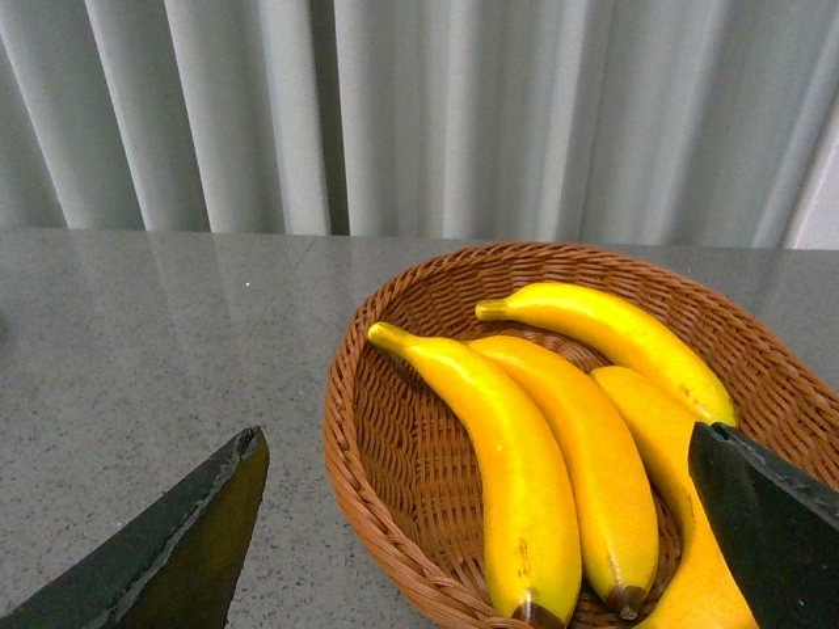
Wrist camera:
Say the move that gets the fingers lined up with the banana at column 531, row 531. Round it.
It needs 0.04 meters right and 0.11 meters down.
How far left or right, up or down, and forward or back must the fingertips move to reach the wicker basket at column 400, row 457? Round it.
Shift 0.02 meters left, 0.14 meters down and 0.14 meters forward.
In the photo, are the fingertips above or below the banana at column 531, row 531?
In the photo, the fingertips are above the banana at column 531, row 531.
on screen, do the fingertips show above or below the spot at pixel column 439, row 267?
In the photo, the fingertips are below the spot at pixel column 439, row 267.
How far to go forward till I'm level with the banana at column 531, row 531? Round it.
Still 0.06 meters.
